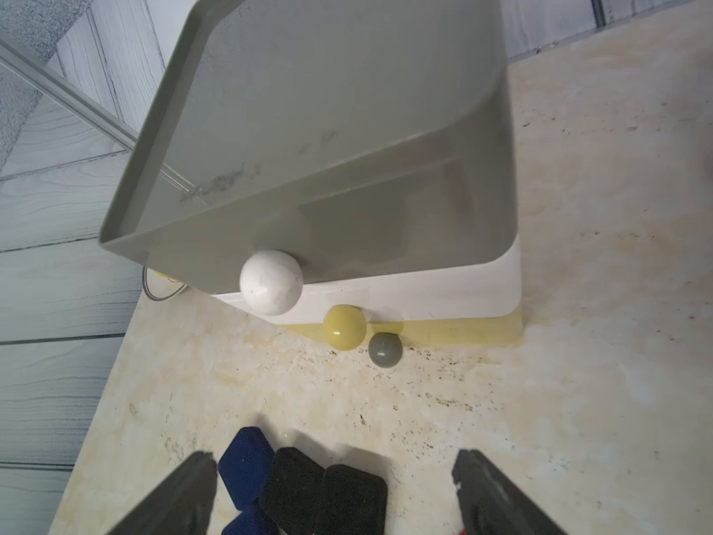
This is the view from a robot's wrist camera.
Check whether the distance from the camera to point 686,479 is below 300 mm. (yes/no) Yes
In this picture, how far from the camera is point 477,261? 125 mm
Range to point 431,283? 148 mm
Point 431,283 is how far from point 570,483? 164 mm
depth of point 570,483 195 mm
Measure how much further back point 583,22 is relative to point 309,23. 195 mm
